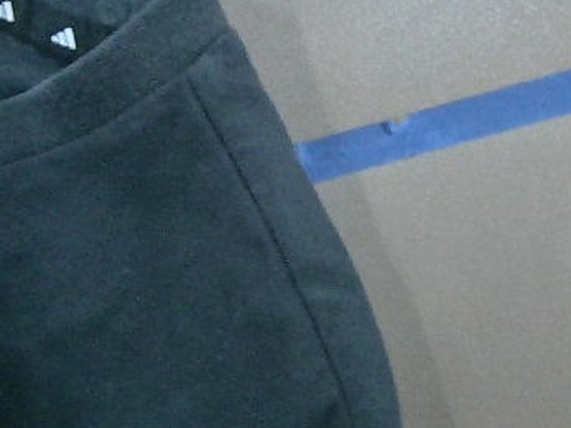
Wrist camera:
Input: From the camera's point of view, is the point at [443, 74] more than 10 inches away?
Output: no
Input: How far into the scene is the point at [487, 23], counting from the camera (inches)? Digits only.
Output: 7
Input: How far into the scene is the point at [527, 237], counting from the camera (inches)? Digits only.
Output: 7
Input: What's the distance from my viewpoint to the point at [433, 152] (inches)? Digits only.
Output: 7
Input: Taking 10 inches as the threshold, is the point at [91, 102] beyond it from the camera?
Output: no
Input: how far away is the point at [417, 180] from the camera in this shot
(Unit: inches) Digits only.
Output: 7
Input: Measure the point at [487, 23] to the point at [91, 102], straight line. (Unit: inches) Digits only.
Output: 4
